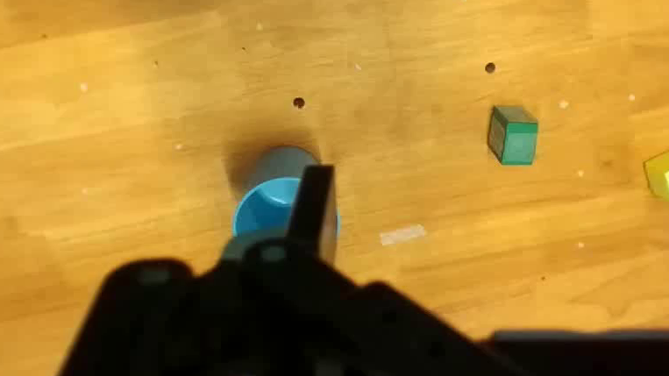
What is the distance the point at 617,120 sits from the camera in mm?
568

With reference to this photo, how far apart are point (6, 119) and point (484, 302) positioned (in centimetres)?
45.7

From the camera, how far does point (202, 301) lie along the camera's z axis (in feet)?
0.368

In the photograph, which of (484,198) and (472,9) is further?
(484,198)

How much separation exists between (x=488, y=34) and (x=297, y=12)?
0.161 m

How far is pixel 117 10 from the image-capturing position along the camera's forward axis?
50.0 centimetres

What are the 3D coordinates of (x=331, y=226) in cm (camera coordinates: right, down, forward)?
(0.0, 0.9, 14.9)

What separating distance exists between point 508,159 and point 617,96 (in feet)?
0.406

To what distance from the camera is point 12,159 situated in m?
0.550

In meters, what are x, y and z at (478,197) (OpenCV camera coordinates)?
(0.135, 0.009, 0.595)

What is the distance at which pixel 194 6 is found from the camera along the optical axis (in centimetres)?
50.3

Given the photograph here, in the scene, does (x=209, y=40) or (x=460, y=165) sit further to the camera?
(x=460, y=165)

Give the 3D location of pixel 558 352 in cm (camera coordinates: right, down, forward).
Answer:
(3.2, 2.4, 9.2)

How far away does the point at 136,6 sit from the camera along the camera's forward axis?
1.641 ft

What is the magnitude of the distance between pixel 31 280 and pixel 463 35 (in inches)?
17.11

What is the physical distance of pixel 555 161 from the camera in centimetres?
58.3

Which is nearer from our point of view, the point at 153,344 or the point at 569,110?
the point at 153,344

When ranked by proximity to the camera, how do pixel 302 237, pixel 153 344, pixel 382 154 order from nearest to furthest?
pixel 153 344 → pixel 302 237 → pixel 382 154

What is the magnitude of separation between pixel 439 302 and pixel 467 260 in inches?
2.12

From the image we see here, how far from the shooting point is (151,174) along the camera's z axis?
56.6 cm

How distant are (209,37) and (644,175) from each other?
41.9 cm

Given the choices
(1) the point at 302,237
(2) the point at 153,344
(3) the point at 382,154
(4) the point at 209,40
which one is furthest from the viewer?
(3) the point at 382,154

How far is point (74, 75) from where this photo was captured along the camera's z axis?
52.1 centimetres
